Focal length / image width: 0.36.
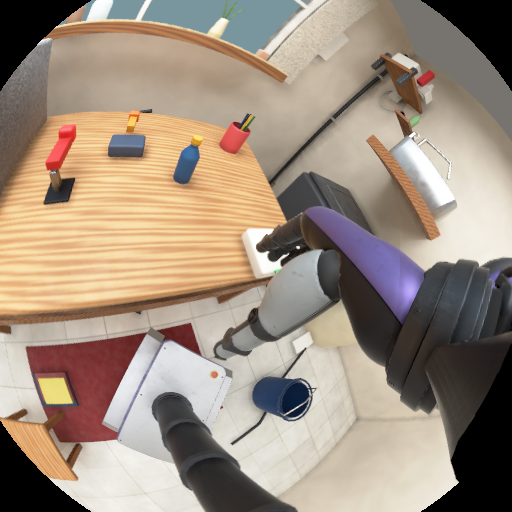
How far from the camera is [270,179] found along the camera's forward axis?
2.23 metres

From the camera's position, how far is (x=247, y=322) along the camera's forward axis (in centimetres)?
17.8

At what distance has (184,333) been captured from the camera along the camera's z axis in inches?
41.32

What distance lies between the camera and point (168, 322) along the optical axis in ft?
3.39

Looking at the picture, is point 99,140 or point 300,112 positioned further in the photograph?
point 300,112

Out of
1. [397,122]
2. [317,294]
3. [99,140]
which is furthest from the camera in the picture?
[397,122]

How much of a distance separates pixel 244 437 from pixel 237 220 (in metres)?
1.48

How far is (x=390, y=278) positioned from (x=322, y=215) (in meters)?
0.10

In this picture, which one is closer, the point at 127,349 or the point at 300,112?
the point at 127,349

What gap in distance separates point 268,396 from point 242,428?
1.258 ft

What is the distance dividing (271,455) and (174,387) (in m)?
1.15

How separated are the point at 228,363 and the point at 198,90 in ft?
6.44

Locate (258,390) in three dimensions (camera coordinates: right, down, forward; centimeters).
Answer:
(1.8, 95.0, 105.5)

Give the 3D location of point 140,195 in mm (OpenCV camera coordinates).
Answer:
(-358, -188, 470)

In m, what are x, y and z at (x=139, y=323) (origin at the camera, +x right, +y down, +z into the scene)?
(-0.722, 0.418, 0.924)

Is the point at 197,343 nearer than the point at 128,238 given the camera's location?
No

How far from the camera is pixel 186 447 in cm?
24.4

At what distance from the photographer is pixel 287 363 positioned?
136.2 cm

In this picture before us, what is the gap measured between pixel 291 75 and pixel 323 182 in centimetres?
88.9

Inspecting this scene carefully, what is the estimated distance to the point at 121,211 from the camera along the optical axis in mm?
416

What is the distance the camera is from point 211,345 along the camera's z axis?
1121 mm

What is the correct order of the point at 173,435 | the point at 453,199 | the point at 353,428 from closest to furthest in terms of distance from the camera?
the point at 173,435 < the point at 453,199 < the point at 353,428

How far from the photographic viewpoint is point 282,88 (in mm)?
1040
